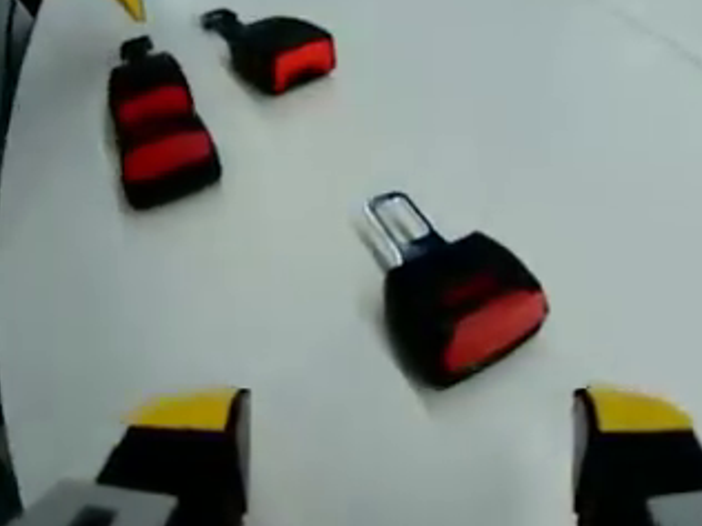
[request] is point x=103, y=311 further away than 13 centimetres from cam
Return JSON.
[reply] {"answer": true}
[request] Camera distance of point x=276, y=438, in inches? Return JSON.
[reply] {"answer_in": 6.2}
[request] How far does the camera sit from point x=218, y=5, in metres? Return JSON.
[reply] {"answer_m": 0.379}
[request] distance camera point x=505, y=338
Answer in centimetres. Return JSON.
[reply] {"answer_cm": 15.7}
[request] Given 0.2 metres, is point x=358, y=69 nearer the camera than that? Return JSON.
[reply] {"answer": false}
